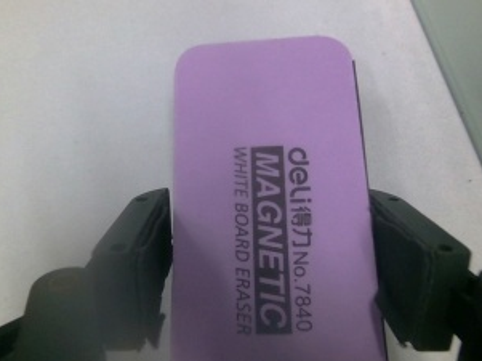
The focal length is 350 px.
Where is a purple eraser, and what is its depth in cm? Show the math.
Location: (277, 324)
Opposite edges: (175, 210), (367, 210)
Span in pixels = 367 - 175 = 192 px
True span: about 4.6 cm
Depth = focal length * true span / span in pixels = 350 * 4.6 / 192 = 8.4 cm
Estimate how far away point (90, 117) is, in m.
0.130
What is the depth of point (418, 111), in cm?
11.9
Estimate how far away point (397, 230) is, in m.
0.075
